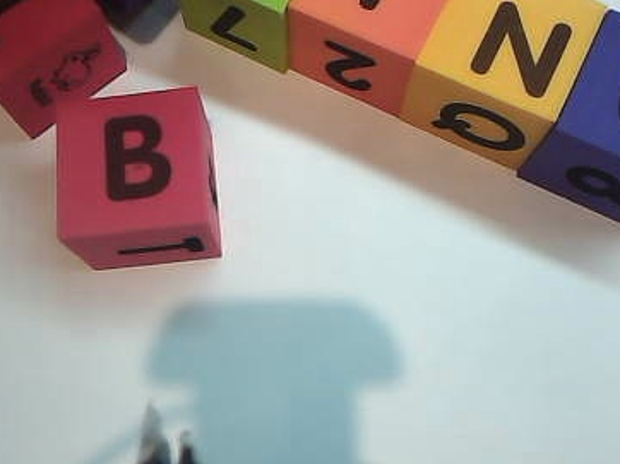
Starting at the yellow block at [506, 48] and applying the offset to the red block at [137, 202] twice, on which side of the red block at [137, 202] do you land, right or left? left
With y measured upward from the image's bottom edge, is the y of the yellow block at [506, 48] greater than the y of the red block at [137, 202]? yes
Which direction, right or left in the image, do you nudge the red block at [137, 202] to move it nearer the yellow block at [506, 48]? right
